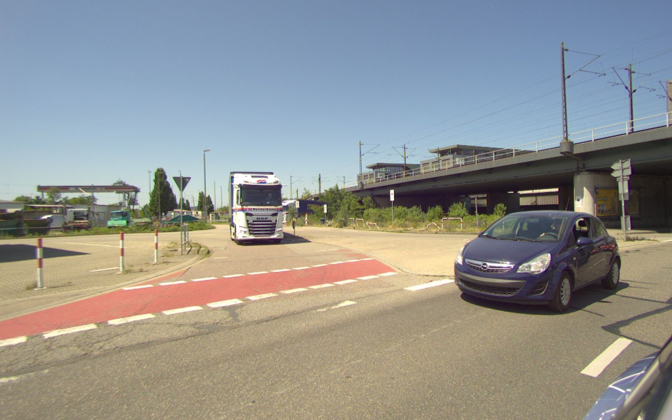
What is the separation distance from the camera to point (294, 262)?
11251mm

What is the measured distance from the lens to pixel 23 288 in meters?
7.41

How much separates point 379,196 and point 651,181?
42.4 metres

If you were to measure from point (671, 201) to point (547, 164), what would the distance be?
45.7 ft

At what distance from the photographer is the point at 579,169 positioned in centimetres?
3255

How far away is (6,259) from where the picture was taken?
13018 millimetres

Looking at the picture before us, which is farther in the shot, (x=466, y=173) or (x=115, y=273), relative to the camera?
(x=466, y=173)

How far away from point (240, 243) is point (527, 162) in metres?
30.1

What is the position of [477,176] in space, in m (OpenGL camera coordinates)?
(17.09, 3.88, -44.01)

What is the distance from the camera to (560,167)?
3375cm

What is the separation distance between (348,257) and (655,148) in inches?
1091

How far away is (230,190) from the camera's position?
2156cm

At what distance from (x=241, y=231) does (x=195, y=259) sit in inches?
283

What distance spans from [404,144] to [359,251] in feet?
210

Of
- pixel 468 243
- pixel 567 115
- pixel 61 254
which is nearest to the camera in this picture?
pixel 468 243

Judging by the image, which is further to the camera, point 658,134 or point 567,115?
point 567,115

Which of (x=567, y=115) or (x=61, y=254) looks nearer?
(x=61, y=254)

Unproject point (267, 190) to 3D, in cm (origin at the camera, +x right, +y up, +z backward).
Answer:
(-403, 113, -2123)

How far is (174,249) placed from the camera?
587 inches

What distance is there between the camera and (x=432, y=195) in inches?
3067

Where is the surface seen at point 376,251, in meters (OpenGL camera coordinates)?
(1.60, -1.59, -14.27)

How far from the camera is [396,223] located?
35.1 m

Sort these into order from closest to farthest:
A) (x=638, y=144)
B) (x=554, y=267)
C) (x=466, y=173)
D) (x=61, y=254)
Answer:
(x=554, y=267)
(x=61, y=254)
(x=638, y=144)
(x=466, y=173)
